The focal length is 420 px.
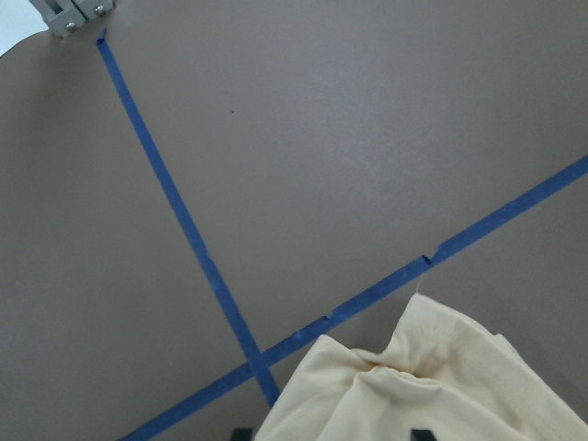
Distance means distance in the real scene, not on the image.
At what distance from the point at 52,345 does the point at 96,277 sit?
0.06 metres

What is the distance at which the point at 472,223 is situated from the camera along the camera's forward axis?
10.78 inches

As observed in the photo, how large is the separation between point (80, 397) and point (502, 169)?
32.1 centimetres

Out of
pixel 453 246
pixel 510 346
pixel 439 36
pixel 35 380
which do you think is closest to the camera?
pixel 510 346

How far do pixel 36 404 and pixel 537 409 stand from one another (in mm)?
315

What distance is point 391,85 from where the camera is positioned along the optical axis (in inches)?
12.85

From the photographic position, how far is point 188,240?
1.026ft

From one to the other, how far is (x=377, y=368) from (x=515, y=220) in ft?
0.42

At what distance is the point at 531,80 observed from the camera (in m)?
0.30

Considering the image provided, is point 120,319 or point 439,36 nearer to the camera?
point 120,319

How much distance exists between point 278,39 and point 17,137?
10.04 inches

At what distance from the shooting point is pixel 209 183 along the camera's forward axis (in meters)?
0.33

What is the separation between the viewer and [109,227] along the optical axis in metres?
0.33

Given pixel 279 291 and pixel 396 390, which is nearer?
pixel 396 390

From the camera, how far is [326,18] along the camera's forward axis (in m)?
0.37

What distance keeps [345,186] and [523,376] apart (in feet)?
0.52

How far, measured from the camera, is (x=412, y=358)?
248 millimetres

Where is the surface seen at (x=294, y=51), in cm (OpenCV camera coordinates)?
(-0.1, -14.2, 35.9)

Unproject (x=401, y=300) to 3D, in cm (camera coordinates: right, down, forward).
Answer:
(6.6, 5.1, 26.6)

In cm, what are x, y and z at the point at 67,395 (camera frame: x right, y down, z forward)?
(-15.5, 12.0, 28.8)

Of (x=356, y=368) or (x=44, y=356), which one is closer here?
(x=356, y=368)

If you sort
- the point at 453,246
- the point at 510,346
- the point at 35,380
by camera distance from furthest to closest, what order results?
1. the point at 35,380
2. the point at 453,246
3. the point at 510,346

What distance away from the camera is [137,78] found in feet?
1.27
